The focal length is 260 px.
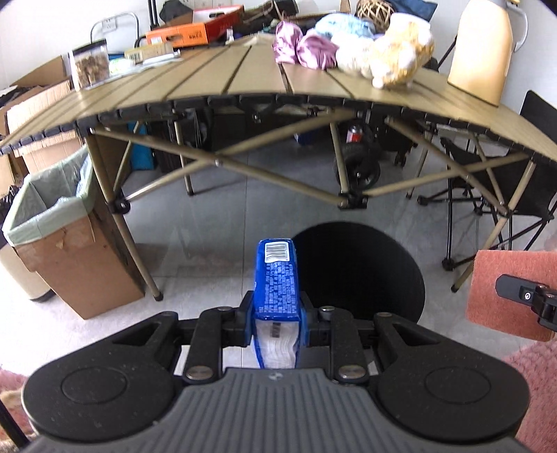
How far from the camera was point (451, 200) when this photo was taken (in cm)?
68.2

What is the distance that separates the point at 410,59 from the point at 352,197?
9.04 inches

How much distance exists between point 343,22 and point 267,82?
0.622 ft

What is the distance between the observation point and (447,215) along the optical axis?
86.5 centimetres

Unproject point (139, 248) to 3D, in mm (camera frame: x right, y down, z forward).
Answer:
(-424, 47, 721)

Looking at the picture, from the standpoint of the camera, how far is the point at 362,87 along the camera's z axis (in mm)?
245

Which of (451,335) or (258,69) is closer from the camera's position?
(258,69)

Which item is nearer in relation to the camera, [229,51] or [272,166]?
[229,51]

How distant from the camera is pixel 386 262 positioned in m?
0.415

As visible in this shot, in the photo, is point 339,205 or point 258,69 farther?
point 339,205

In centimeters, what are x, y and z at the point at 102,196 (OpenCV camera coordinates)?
(-36.0, -7.5, 44.7)

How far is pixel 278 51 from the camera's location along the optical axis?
33.0 centimetres

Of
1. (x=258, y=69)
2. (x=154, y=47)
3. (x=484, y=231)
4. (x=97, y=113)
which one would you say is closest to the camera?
(x=97, y=113)

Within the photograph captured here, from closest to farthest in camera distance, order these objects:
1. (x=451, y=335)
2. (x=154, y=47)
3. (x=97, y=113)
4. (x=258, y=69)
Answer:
(x=97, y=113), (x=258, y=69), (x=154, y=47), (x=451, y=335)

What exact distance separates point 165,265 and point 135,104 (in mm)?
555

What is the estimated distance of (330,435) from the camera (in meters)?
0.039

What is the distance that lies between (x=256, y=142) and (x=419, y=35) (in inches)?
10.05

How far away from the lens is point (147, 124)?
0.816 m

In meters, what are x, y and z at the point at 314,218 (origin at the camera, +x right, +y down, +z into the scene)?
(0.120, -0.047, 0.829)

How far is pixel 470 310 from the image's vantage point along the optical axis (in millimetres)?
186

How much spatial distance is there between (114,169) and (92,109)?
792 millimetres

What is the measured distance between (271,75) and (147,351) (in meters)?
0.297

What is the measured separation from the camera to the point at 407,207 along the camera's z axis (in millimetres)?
882
